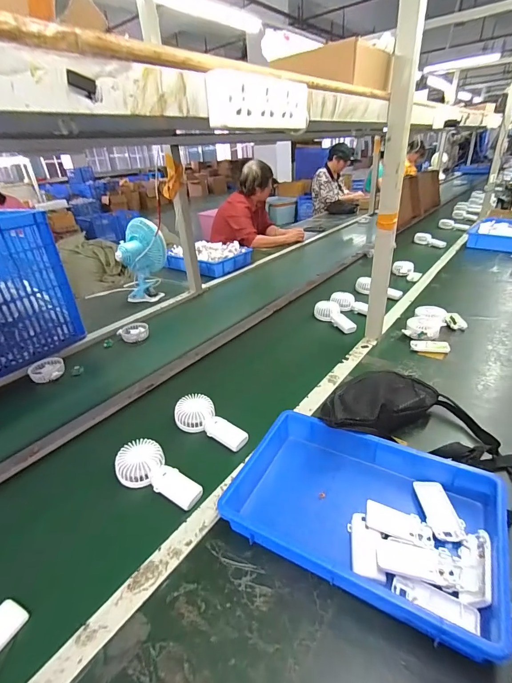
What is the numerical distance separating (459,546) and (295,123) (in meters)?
0.642

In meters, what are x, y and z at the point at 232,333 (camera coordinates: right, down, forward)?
(-0.079, -0.026, 1.148)

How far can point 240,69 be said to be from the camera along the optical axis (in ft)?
1.254

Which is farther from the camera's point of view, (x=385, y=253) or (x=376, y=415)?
(x=385, y=253)

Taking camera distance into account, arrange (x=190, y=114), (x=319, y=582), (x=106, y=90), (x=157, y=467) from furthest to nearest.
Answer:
(x=157, y=467)
(x=319, y=582)
(x=190, y=114)
(x=106, y=90)

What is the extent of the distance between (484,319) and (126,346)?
3.957 ft

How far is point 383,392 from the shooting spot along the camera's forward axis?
0.686 m

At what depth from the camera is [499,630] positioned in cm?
36.4

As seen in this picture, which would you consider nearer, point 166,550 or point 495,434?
point 166,550

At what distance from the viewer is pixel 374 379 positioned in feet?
2.280

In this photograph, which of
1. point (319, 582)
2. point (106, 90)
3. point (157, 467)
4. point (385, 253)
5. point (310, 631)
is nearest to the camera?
point (106, 90)

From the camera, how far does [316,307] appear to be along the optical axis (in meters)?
1.242

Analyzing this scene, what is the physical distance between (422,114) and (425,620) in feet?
4.272

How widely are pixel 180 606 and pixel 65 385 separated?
0.736 meters

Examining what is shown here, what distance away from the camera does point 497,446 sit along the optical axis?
622 mm

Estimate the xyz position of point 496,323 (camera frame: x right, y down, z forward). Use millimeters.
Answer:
(769, -59, 1081)

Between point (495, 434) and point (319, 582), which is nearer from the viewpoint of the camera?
point (319, 582)

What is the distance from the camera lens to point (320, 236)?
8.023ft

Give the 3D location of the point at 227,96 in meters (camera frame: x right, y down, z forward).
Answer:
(-0.030, -0.263, 0.363)

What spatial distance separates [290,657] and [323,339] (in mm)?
855

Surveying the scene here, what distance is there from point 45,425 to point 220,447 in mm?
517

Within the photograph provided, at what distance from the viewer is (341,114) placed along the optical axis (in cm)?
61.5

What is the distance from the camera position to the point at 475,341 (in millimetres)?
998
